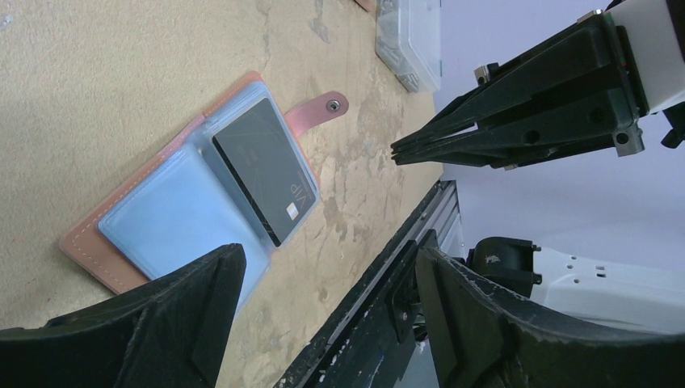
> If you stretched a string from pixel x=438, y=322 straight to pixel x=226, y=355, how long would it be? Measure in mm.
About 152 millimetres.
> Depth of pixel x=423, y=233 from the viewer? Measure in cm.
About 54.5 centimetres.
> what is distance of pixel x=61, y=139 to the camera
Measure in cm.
About 14.3 centimetres.
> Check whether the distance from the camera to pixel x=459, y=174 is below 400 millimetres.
No.
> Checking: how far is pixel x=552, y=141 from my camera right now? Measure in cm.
About 19.4 centimetres.
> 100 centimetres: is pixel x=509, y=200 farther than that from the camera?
No.
